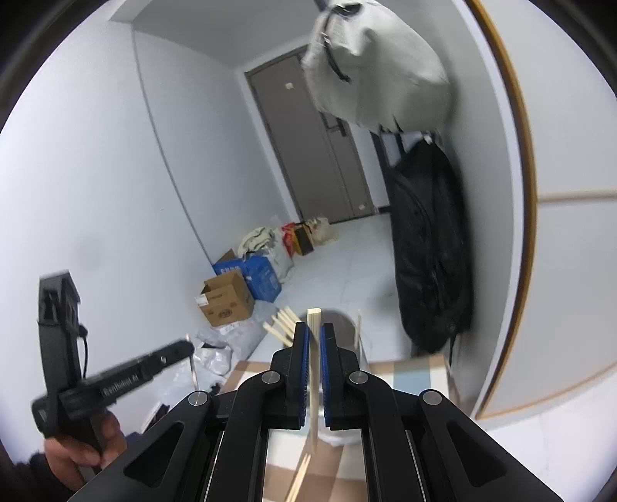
farther object (point (185,169) | point (138,382)): point (185,169)
nearest pick (point (304,460), point (367,169)): point (304,460)
point (322,150) distance from viewpoint (cm): 224
point (391,287) camera depth (cm): 127
point (367,169) ↔ point (304,460) distance (cm): 240
point (150,184) depth value (cm): 101
